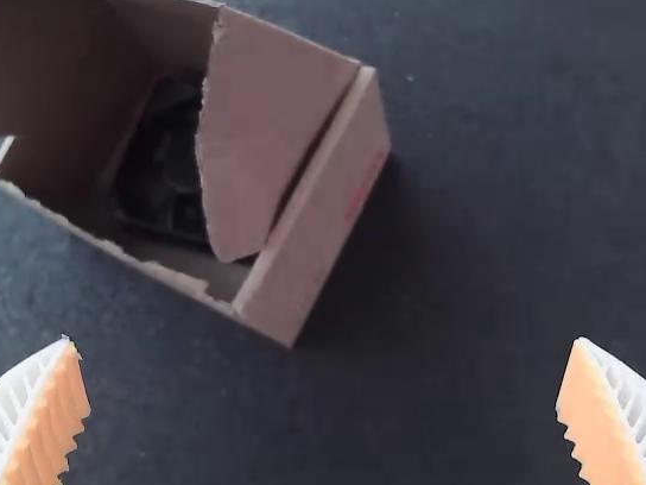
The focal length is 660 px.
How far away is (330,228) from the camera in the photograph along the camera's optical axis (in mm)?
326

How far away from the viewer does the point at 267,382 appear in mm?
341

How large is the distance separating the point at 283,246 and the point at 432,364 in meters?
0.11

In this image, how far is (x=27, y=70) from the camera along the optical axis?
0.987 ft

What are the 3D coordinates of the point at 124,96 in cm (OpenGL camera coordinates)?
(-12.6, 9.3, -39.1)

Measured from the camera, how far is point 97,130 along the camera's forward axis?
1.252 feet

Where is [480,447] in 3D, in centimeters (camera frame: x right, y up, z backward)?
(8.0, -10.4, -31.0)

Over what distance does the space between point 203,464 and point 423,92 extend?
24.8 centimetres

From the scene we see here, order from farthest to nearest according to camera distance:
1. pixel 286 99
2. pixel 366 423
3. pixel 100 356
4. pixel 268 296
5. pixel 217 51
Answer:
pixel 100 356 > pixel 366 423 > pixel 268 296 > pixel 286 99 > pixel 217 51

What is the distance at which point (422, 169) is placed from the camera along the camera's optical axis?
0.36m

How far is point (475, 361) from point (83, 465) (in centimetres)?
23.1

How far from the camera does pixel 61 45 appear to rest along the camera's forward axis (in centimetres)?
31.6

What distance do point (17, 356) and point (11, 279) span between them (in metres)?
0.05

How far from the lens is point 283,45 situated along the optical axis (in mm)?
232

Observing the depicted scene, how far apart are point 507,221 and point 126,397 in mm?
235

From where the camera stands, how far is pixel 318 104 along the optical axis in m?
0.27

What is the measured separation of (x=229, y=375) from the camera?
0.35m

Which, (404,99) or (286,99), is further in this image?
(404,99)

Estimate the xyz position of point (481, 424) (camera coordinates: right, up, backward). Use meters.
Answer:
(0.081, -0.092, -0.314)

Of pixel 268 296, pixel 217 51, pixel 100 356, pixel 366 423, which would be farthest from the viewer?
pixel 100 356

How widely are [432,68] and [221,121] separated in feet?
0.66

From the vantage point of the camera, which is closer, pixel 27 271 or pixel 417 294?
pixel 417 294

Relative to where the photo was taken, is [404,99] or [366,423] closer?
[366,423]
